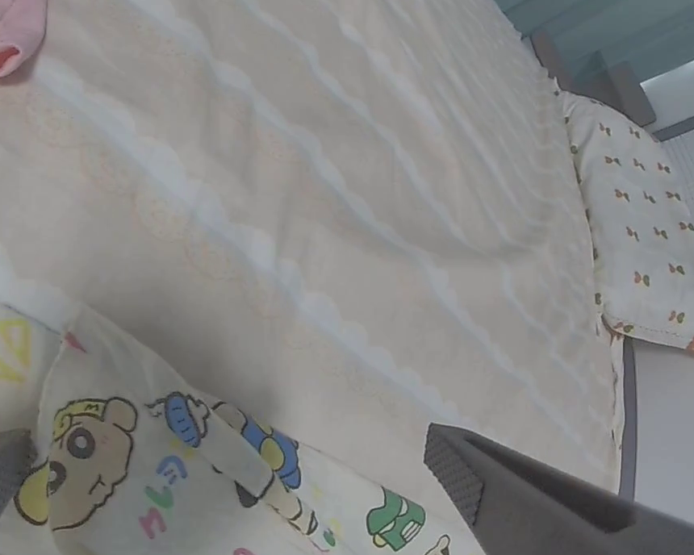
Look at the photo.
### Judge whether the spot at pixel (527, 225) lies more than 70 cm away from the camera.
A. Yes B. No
B.

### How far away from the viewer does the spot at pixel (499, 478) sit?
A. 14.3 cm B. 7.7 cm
B.

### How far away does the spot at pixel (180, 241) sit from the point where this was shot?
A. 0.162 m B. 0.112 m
A.

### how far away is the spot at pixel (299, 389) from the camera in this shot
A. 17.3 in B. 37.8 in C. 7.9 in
C.

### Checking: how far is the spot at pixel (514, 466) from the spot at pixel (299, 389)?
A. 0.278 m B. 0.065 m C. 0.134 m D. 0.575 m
C.

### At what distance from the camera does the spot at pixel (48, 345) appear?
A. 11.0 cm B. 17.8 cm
A.

